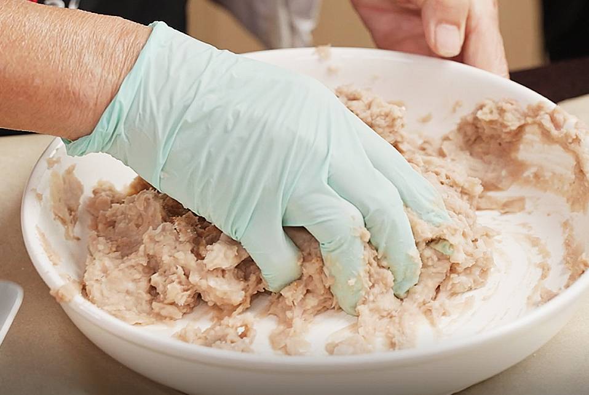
Determine whether the green latex glove at 266,160 is wider than 190 millimetres.
no
Camera distance of the green latex glove at 266,160? (in millimetres)
593 millimetres
